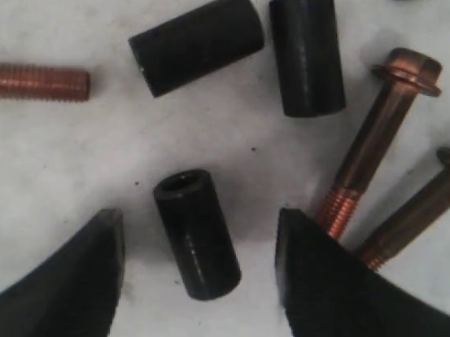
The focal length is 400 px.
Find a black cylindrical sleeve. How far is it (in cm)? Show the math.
Location: (196, 235)
Endpoints: (178, 173), (219, 297)
Apparent size = √((219 − 178)² + (297 − 173)²) = 131 px
Physical size ≈ 3.8 cm
Depth = focal length × physical size / apparent size = 400 × 3.8 / 131 = 11.6 cm
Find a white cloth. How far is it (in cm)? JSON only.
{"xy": [19, 174], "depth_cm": 11.8}
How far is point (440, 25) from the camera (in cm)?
13.0
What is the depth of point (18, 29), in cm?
11.1
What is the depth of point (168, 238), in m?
0.120
